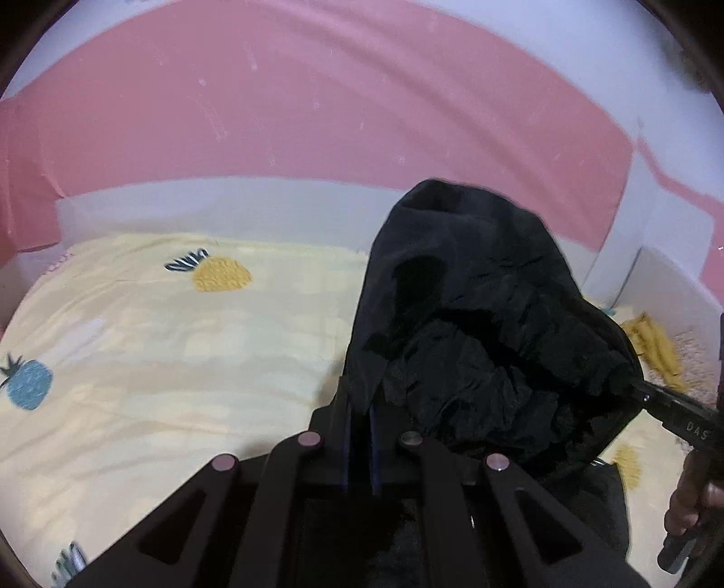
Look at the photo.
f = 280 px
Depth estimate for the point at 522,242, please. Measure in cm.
Approximately 16.1 centimeters
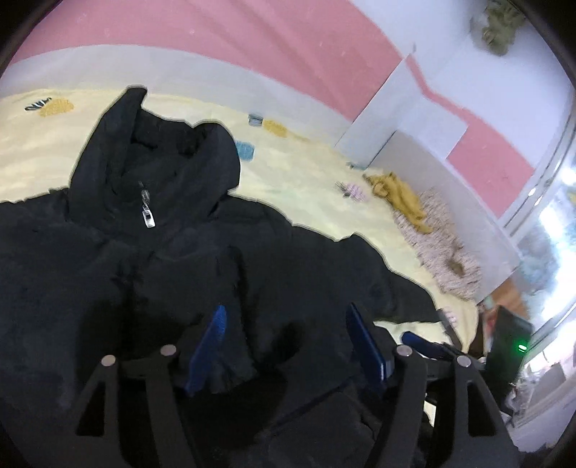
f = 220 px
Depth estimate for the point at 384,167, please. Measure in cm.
Approximately 111.5 centimeters
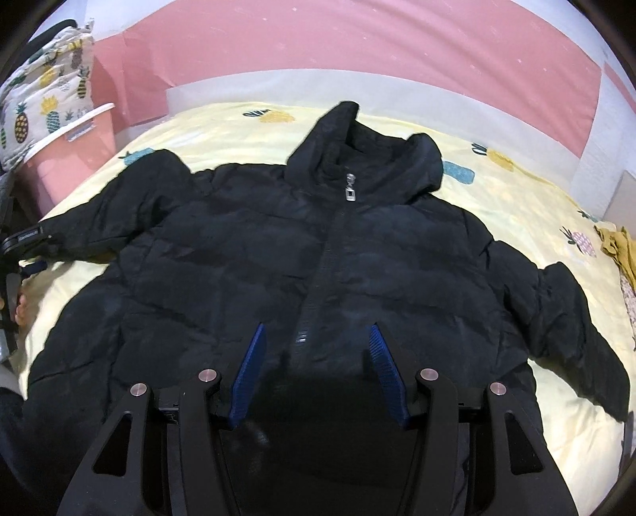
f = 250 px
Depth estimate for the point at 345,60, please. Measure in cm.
Approximately 56.2 centimeters
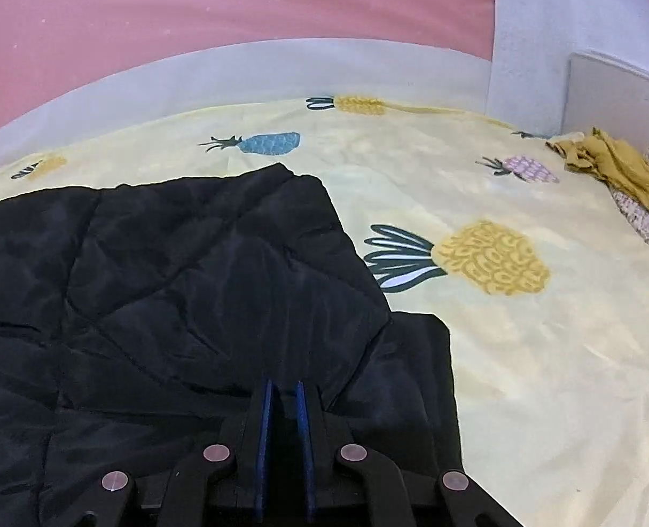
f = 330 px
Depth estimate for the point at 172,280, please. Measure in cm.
Approximately 15.0 centimeters
